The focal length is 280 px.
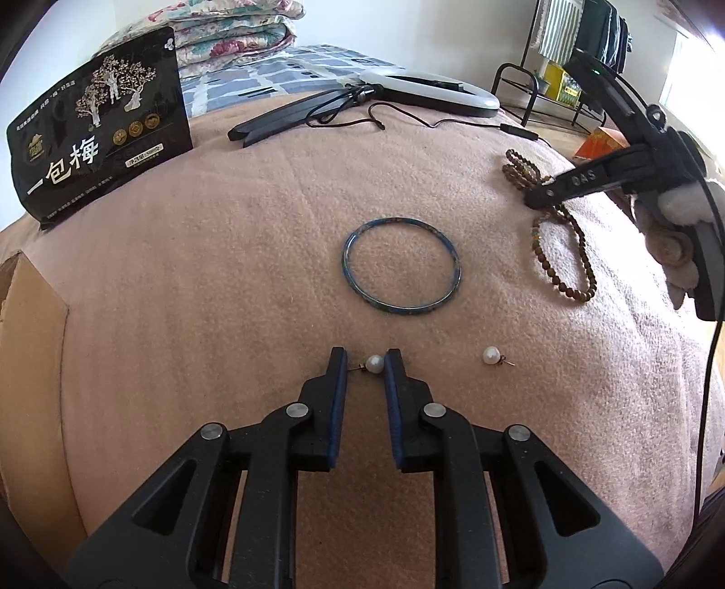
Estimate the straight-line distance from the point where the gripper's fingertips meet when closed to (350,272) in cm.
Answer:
4.8

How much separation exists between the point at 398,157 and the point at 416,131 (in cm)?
7.7

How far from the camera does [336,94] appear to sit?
289mm

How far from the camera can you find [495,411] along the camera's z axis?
4.39 inches

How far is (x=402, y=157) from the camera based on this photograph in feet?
0.77

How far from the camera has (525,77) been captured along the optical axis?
51.83 inches

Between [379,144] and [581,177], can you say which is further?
[379,144]

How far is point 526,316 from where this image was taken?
144 mm

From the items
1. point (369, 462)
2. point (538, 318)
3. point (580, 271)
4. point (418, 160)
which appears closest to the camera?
point (369, 462)

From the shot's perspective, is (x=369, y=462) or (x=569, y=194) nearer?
(x=369, y=462)

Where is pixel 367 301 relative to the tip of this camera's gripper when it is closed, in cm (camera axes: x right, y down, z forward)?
(0.2, -2.7, 1.2)

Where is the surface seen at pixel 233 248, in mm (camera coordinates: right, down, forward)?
(-80, -23, 157)

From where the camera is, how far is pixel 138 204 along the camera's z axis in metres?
0.18

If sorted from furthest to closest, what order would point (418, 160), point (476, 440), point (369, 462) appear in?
point (418, 160) > point (369, 462) > point (476, 440)

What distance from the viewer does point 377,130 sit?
0.27 metres

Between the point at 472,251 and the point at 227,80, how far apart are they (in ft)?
2.36

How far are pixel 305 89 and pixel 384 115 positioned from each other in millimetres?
219

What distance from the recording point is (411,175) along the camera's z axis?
0.22 meters

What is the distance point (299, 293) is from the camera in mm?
142

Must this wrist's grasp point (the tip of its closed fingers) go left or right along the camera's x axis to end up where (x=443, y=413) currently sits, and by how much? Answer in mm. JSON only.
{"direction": "right", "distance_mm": 24}

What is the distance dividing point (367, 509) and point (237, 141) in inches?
12.56

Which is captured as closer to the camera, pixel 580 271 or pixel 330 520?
pixel 330 520

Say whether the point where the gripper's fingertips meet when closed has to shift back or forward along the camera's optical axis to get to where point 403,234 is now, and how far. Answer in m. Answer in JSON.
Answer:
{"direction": "forward", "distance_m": 0.043}

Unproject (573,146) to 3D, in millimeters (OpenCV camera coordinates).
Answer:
(1513, -1011, 1403)

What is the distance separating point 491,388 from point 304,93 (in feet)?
1.43

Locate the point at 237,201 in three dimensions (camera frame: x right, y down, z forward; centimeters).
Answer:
(-9.2, -6.1, 18.3)
